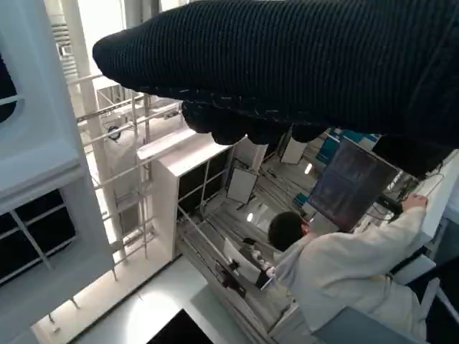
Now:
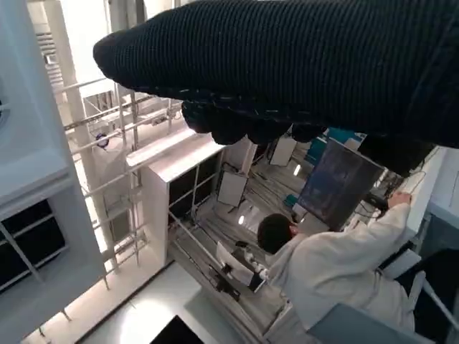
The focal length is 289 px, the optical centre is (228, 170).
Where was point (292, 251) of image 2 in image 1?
[300, 250]
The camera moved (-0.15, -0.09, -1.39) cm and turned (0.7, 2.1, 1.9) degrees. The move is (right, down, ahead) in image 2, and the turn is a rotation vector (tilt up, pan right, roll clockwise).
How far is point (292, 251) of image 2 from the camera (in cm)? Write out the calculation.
In image 1: (300, 250)
Lens distortion: small
Without the rotation = (300, 250) rotated by (-0.7, -2.1, -1.9) degrees = (292, 251)
Parallax in x = 292 − 292 = 0 px, too small to triangulate
Depth by eye ≈ 105.1 cm
